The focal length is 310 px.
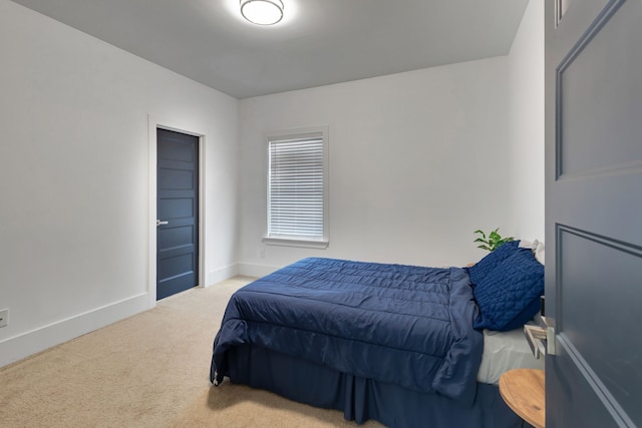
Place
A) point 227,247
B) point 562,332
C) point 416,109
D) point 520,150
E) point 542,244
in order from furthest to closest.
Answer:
1. point 227,247
2. point 416,109
3. point 520,150
4. point 542,244
5. point 562,332

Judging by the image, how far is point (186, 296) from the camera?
3.93 m

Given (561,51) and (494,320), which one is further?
(494,320)

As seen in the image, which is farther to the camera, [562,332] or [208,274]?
[208,274]

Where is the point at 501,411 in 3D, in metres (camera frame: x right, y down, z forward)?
(0.86, 0.95, 1.49)

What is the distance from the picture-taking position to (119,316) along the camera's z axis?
3199mm

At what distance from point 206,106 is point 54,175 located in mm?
2052

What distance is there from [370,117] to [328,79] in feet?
2.37

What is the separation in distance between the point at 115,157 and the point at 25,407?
2.17 metres

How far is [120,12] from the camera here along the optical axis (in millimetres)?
2543

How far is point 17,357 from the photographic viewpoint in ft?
8.00

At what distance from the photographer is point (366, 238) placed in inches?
158

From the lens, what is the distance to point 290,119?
4.43 m

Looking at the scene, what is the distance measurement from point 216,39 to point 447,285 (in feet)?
9.85

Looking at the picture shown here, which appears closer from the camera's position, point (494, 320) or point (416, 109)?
point (494, 320)

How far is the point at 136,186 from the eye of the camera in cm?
337

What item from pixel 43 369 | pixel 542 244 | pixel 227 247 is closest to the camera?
pixel 542 244

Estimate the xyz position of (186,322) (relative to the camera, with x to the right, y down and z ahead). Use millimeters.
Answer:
(-1374, 1103, 3166)

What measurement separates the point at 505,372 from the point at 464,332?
24 cm

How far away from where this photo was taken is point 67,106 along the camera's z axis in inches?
109

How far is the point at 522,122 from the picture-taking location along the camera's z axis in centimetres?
273

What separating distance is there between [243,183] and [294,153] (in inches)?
38.8

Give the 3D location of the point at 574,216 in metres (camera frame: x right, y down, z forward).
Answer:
(0.57, 0.00, 0.70)
